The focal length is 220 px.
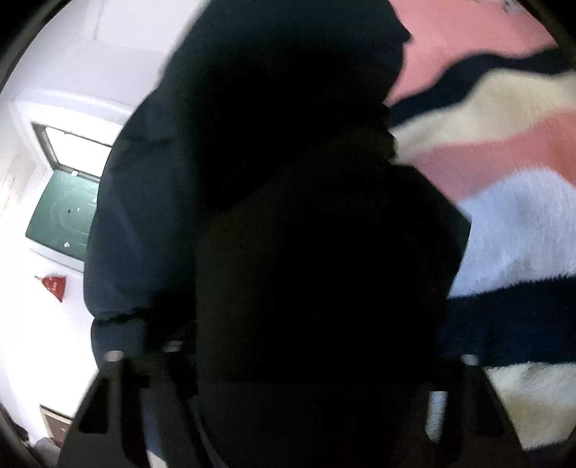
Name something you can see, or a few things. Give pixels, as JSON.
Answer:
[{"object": "blanket", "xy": [504, 151]}, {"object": "red ornament", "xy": [54, 286]}, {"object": "green door", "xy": [61, 216]}]

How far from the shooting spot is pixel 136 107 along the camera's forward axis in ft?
2.850

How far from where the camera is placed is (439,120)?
0.351 ft
